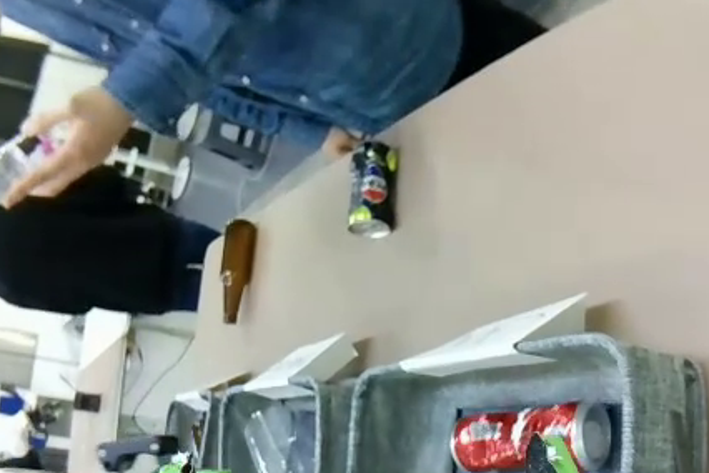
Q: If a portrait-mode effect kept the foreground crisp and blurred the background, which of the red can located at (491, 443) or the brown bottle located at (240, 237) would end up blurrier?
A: the brown bottle
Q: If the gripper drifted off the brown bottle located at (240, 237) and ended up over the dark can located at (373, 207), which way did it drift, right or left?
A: right
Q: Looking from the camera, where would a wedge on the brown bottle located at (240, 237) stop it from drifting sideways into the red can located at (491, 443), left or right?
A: right
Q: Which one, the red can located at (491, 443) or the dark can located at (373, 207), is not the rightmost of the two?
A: the dark can
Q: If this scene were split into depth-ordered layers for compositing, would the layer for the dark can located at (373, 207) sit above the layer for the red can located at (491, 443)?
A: no
